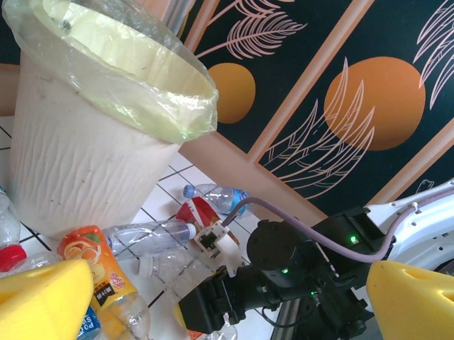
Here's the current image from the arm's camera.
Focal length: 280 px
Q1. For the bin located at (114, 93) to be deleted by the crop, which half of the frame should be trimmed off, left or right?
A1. left

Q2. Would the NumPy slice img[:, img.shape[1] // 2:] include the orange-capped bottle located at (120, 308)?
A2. no

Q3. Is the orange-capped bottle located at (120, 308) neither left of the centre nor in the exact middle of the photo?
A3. no

